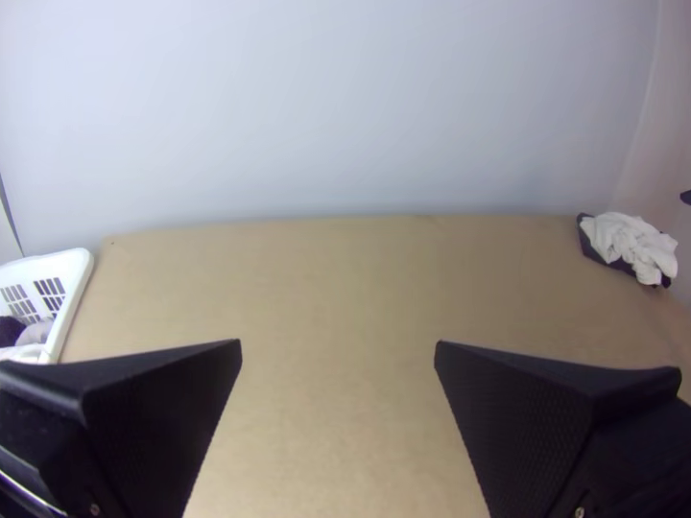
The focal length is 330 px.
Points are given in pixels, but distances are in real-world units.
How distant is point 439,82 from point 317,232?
386mm

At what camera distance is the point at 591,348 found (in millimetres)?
388

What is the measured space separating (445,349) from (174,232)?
531 millimetres

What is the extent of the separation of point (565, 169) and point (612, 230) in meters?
0.322

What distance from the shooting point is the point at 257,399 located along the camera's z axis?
30.3cm

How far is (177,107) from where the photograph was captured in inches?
19.48

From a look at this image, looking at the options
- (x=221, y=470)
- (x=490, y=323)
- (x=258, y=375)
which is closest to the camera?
(x=221, y=470)

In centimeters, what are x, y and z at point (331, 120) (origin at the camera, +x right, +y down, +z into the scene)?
(-2.5, -25.9, 58.0)

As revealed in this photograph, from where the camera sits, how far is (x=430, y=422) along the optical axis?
300mm

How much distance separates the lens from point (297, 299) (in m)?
0.422

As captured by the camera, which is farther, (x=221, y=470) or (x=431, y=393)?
(x=431, y=393)

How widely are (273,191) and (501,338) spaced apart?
48.8 cm

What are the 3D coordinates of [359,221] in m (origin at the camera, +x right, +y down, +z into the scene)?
(0.025, -0.068, 0.592)

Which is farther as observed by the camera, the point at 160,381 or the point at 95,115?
the point at 95,115

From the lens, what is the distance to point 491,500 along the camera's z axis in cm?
6.5

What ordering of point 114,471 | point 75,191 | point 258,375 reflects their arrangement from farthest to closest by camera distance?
1. point 75,191
2. point 258,375
3. point 114,471

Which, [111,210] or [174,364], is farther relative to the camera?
[111,210]

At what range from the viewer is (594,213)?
95.5 centimetres

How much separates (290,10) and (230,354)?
22.45 inches

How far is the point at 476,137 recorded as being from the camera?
2.195 feet

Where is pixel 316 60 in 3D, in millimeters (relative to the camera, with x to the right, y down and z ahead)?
(-49, -349, 506)

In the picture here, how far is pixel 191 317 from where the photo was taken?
0.375m

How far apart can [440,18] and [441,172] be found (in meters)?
0.341
